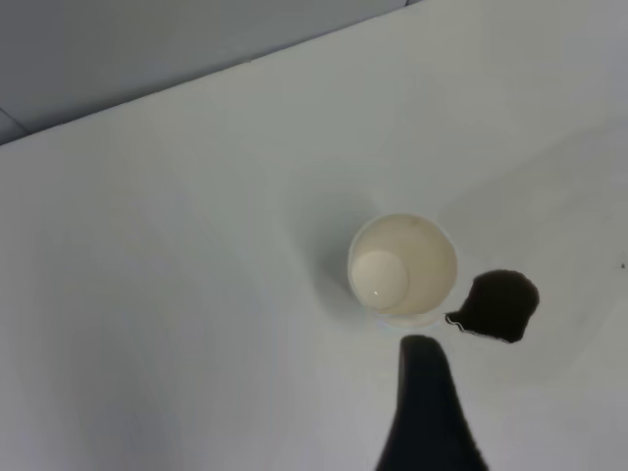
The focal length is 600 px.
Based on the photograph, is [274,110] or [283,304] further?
[274,110]

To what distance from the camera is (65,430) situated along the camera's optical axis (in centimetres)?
54.5

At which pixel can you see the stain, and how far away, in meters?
(497, 305), 0.598 meters

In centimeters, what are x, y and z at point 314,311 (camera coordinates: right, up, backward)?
(-0.6, -6.7, -58.3)

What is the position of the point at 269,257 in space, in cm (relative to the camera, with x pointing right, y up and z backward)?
(-5.1, -1.5, -59.0)

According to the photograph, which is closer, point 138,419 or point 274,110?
point 138,419

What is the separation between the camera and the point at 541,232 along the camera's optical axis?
617 mm

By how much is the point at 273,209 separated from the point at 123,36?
205 millimetres

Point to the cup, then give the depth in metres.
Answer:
[404,270], 0.596 metres

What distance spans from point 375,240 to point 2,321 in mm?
358

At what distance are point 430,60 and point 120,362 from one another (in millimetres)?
440

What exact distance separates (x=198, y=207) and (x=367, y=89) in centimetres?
21.6

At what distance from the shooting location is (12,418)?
0.54 meters

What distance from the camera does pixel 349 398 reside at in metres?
0.57

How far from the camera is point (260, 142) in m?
0.61

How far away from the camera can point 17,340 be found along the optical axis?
1.829ft

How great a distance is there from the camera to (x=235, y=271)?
23.04 inches

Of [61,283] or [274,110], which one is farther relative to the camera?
[274,110]

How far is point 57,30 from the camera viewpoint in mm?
485
